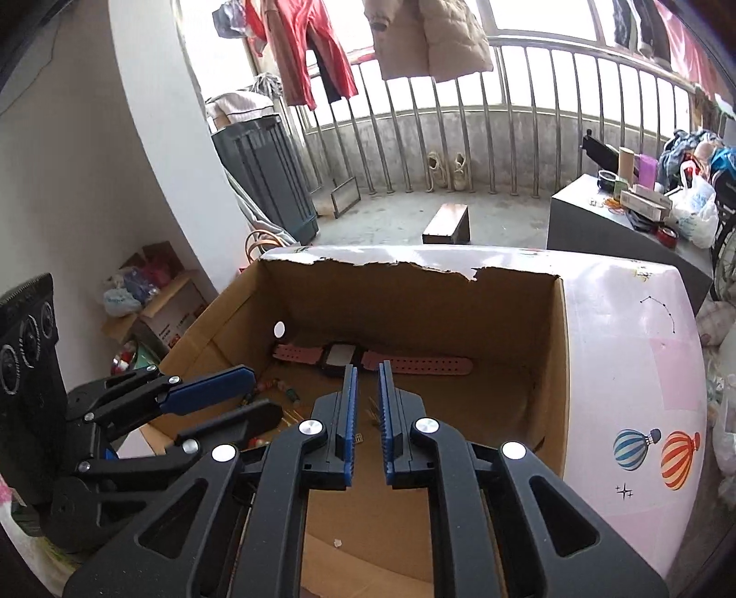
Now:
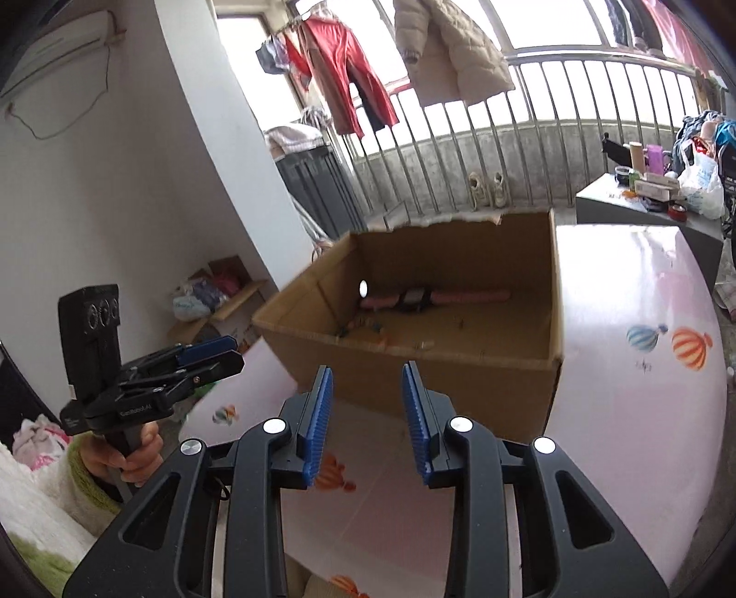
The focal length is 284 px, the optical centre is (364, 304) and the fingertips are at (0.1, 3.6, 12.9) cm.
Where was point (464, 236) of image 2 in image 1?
[416, 285]
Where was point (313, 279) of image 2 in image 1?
[205, 337]
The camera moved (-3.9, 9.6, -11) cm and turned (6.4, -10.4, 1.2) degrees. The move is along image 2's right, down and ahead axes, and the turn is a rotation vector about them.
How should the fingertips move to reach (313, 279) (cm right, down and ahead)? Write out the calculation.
In image 1: (205, 337)
Lens distortion: significant, but it mostly cancels in the depth
Corrected for the turn = (205, 337) rotated by (-6.4, 10.4, -1.2) degrees = (266, 368)
Parallax in y = 368 - 279 = 89 px
Pixels from centre = 368 - 304 = 64 px
Depth = (focal length · move down - pixels from centre · move ahead) / parallax = (284 · 9.6 - 64 · (-11)) / 89 = (2726.4 - (-704)) / 89 = 3430.4 / 89 = 38.5 cm
Right of the camera = (x - centre x) · depth / focal length = (313 - 364) · 38.5 / 284 = -6.9 cm
Down from the camera = (y - centre y) · depth / focal length = (279 - 304) · 38.5 / 284 = -3.4 cm
Offset = (right, down, depth) - fingertips = (-6.9, -3.4, 38.5) - (0.1, 3.6, 12.9) = (-7.0, -7.0, 25.6) cm
Is that point where the fingertips would close? no
